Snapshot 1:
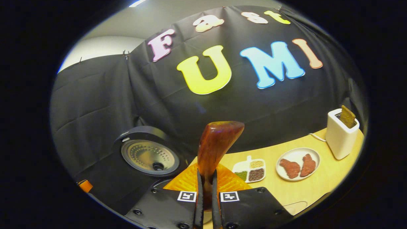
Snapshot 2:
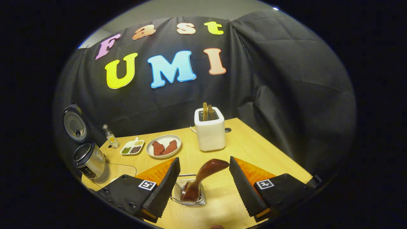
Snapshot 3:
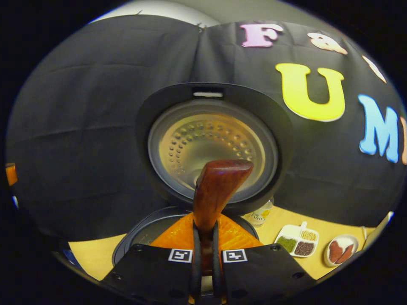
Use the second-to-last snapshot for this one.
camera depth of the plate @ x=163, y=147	484 mm.
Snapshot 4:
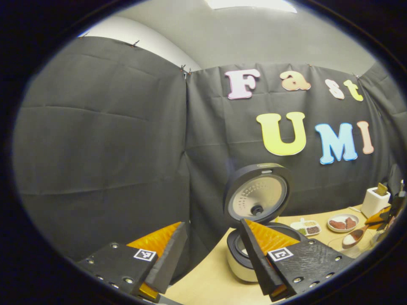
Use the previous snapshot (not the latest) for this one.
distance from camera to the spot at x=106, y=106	534 mm.
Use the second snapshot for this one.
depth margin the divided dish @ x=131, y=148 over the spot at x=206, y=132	75 mm.
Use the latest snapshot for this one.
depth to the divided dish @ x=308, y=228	383 mm.
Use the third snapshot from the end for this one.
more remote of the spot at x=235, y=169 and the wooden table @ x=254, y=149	The wooden table @ x=254, y=149.
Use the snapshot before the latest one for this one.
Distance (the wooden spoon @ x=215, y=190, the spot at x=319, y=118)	614 mm.
